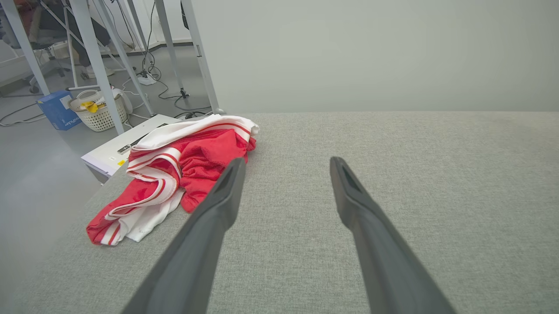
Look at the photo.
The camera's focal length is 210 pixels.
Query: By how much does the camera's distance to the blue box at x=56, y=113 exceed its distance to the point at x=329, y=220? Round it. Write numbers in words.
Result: Thirty-two inches
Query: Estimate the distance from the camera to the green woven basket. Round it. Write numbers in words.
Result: Not found
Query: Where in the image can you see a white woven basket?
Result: x=98, y=115
